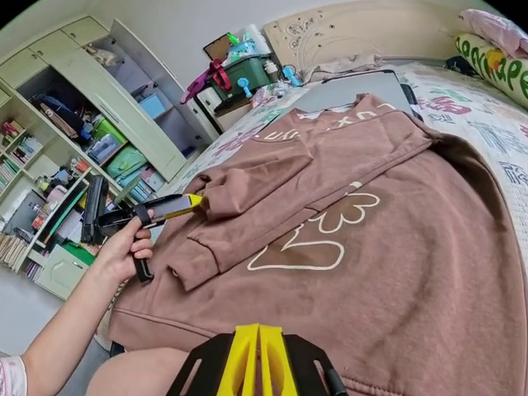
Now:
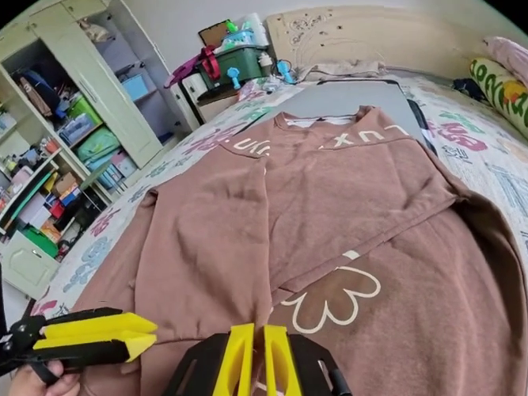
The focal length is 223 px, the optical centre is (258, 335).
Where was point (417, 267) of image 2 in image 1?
[405, 185]
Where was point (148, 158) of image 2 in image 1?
[174, 171]
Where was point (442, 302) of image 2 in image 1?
[427, 199]
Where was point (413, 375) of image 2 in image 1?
[413, 241]
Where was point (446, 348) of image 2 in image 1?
[435, 223]
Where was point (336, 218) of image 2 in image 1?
[343, 168]
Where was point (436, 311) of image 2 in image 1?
[423, 205]
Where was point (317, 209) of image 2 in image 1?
[329, 165]
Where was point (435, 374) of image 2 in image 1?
[430, 238]
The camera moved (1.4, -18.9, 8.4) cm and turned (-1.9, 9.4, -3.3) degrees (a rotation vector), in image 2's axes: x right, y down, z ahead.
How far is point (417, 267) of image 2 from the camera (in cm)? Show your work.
Same point in image 1: (405, 185)
Lens distortion: too large to triangulate
Estimated depth ≈ 27.3 cm
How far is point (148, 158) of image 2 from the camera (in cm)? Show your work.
Same point in image 1: (174, 171)
Lens distortion: too large to triangulate
Estimated depth ≈ 287.2 cm
